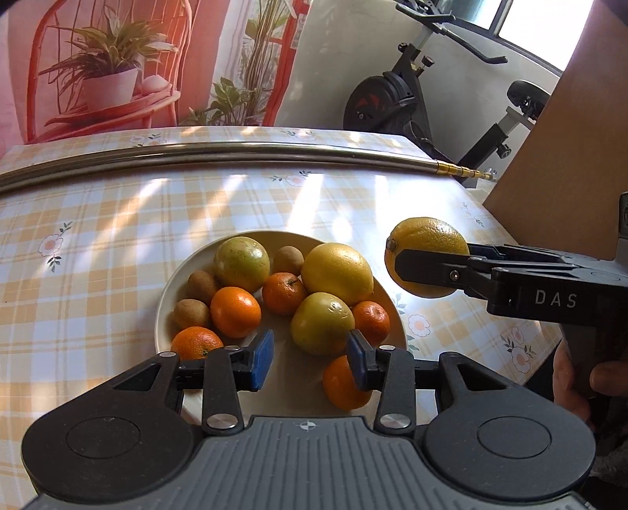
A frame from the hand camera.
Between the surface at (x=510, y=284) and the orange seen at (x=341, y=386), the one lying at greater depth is the orange seen at (x=341, y=386).
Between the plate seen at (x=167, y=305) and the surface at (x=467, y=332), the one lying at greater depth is the surface at (x=467, y=332).
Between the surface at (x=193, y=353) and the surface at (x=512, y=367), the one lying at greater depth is the surface at (x=512, y=367).
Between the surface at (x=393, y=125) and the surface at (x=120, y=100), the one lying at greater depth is the surface at (x=393, y=125).
